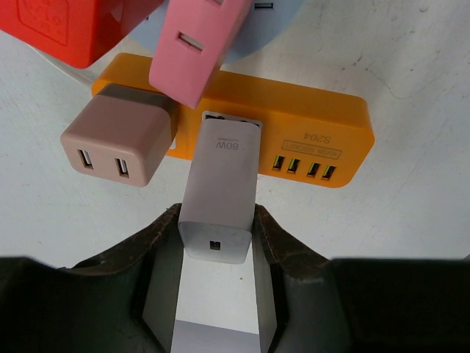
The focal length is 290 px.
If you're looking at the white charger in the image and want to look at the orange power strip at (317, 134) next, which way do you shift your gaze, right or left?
right
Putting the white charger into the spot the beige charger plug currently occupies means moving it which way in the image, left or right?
left
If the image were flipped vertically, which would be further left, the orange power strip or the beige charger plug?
the beige charger plug
